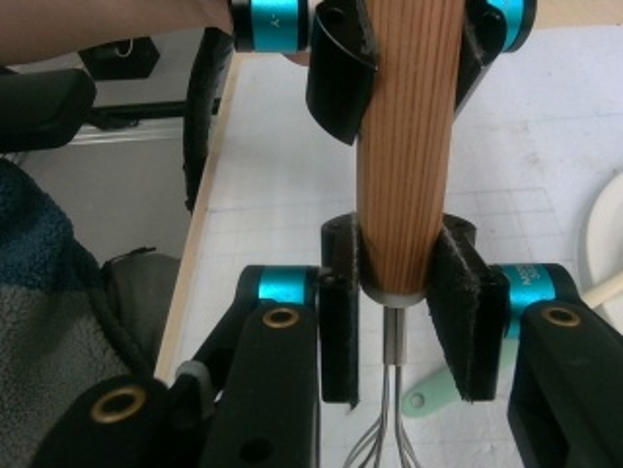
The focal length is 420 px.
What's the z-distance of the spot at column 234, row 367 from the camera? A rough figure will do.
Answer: Looking through the camera, the spot at column 234, row 367 is about 59mm away.
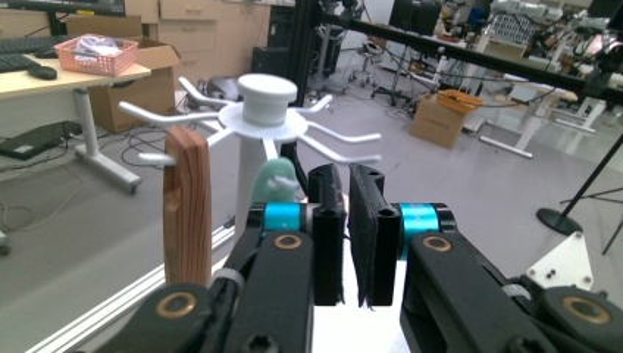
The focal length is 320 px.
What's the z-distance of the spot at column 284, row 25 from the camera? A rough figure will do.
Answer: Looking through the camera, the spot at column 284, row 25 is about 3575mm away.
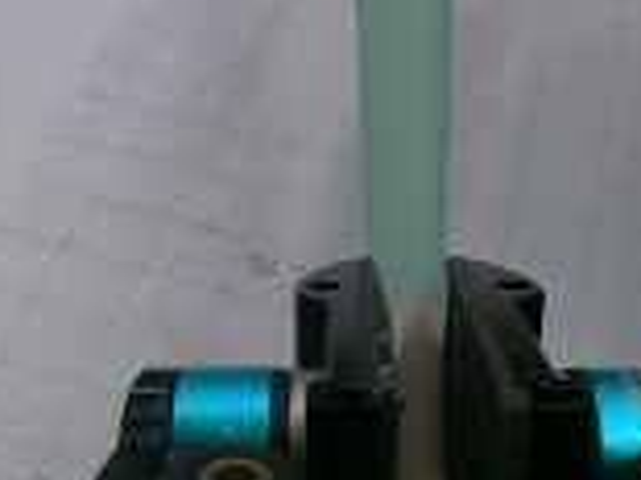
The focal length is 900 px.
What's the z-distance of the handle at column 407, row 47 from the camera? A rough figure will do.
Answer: Looking through the camera, the handle at column 407, row 47 is about 102mm away.
